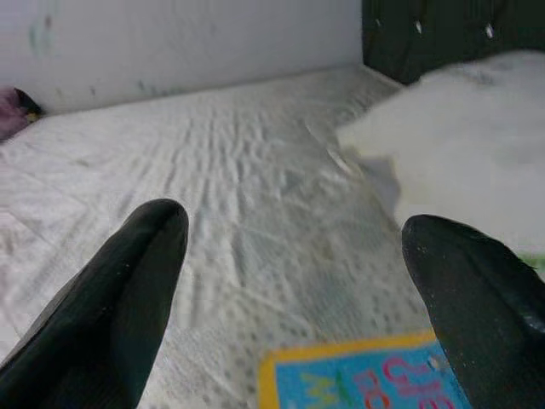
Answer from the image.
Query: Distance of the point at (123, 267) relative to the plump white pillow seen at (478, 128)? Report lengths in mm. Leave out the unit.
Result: 397
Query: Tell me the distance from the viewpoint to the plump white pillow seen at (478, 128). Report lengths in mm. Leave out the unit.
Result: 365
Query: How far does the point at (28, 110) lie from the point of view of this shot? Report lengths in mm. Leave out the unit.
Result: 1260
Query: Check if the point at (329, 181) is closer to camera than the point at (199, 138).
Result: yes
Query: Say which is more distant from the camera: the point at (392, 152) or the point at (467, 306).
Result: point at (392, 152)
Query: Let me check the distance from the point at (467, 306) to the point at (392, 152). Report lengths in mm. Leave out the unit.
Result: 412
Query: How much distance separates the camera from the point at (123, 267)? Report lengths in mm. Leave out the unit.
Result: 67
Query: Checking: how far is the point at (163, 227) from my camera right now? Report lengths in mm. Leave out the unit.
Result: 83
